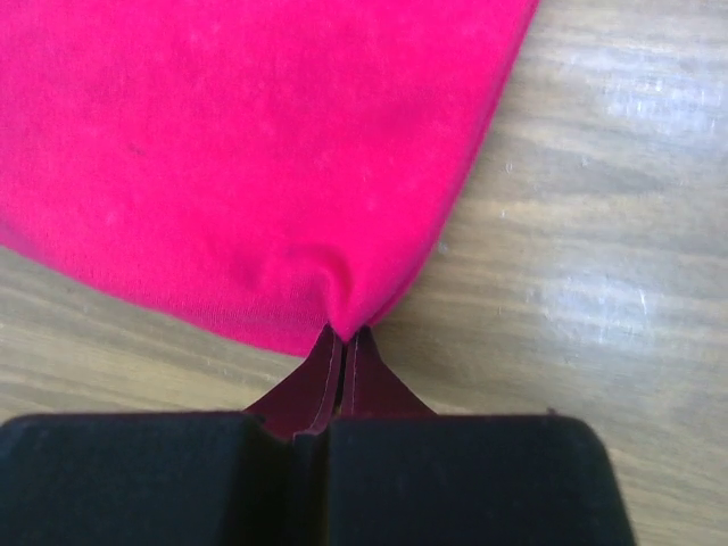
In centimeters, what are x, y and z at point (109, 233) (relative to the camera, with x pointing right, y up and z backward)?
(-9.0, 1.5, -15.6)

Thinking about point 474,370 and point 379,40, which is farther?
point 474,370

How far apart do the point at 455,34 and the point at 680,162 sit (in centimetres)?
6.9

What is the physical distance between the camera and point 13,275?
185 millimetres

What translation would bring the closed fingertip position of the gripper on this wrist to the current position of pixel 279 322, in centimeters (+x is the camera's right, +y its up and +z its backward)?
(-2.4, 0.3, -0.5)

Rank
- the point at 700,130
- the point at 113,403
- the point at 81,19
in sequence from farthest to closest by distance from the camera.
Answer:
1. the point at 113,403
2. the point at 81,19
3. the point at 700,130

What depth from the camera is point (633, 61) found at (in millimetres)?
113

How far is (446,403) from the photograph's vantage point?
0.157m

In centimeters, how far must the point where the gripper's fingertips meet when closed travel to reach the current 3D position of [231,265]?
4.5

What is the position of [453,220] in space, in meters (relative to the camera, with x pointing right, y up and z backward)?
(0.026, 0.017, -0.136)

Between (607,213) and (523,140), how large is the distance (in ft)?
0.104

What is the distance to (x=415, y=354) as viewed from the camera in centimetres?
15.4

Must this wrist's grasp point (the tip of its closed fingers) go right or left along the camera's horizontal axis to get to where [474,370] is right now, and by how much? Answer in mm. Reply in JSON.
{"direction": "right", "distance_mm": 42}

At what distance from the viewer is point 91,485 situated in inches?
1.21

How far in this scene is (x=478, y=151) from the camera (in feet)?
0.418

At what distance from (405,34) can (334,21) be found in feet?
0.065

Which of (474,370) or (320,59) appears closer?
(320,59)

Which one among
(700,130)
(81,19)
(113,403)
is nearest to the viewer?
(700,130)

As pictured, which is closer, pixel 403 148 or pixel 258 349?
pixel 403 148

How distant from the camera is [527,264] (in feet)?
0.444

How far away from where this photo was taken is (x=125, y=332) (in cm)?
18.1

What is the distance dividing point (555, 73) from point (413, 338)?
3.52 inches

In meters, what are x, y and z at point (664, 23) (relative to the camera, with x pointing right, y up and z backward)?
(0.073, 0.062, -0.109)

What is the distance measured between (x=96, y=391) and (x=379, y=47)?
18.4 centimetres

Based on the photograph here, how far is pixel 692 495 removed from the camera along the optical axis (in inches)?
5.79

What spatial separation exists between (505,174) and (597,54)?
0.122ft

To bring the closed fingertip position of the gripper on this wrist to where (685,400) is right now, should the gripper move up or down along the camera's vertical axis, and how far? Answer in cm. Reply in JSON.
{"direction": "down", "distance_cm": 2.0}
